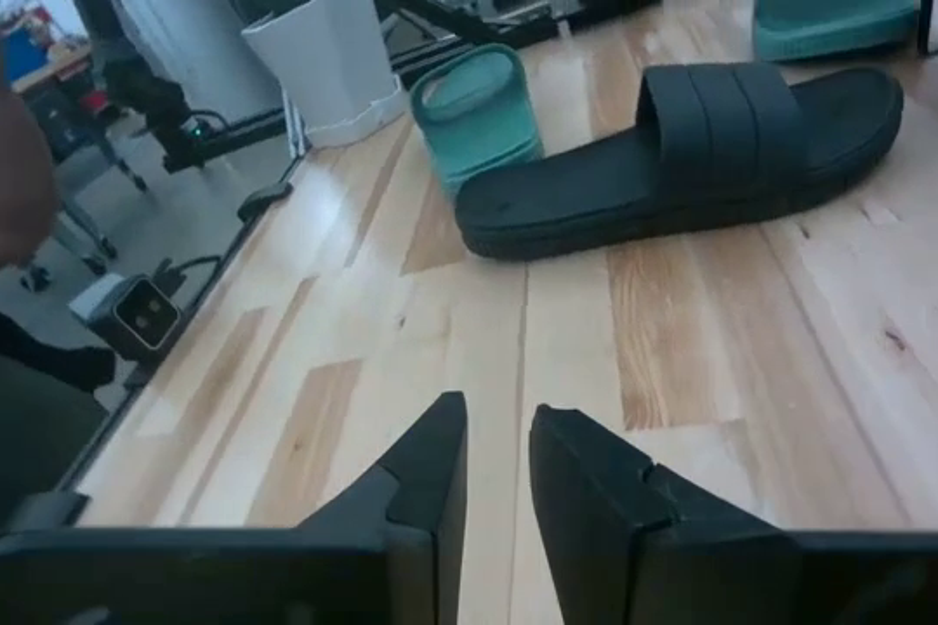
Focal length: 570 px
**Question:** gap between jaw tips and the teal slide at (806, 28)?
**Answer:** 16.1 in

**Question:** What vertical correction in the tool frame aligns the tool tip with the wide strap?
**Answer:** 1.9 in up

**Question:** How far must I push the gripper forward so the fingertips line up with the black slide at (744, 148)?
**Answer:** 7.3 in

**Question:** Where do I need to move, side to side and up and down, to be pointing at the black slide at (744, 148)?
**Answer:** 5.3 in to the right / 1.4 in up

**Question:** left or right of the jaws: the wide strap
**Answer:** right

**Question:** With 14 in more along my pointing direction, would I still be short of the wide strap? Write 1 for yes and 0 for no.
**Answer:** 0

